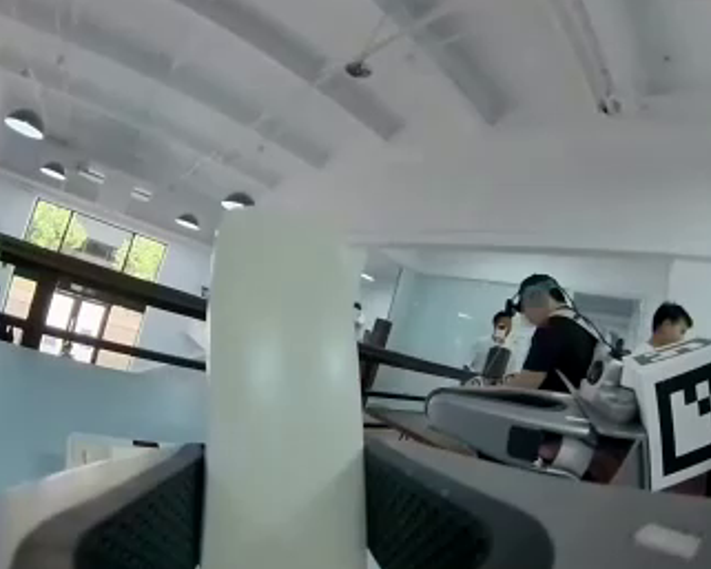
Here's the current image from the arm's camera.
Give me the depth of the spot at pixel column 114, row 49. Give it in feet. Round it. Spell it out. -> Ten feet.
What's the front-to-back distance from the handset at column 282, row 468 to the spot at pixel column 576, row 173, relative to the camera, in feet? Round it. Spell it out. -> Nine feet.
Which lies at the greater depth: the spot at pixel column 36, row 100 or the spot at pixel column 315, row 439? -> The spot at pixel column 36, row 100.
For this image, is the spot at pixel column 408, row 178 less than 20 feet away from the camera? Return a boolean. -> True
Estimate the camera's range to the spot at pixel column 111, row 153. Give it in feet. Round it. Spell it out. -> Sixteen feet.
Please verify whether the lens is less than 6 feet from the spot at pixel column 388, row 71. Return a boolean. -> False
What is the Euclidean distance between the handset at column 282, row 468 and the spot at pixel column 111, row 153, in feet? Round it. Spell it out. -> Twenty-three feet.
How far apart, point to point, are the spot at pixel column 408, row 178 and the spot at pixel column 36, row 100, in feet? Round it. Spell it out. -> Twenty feet.
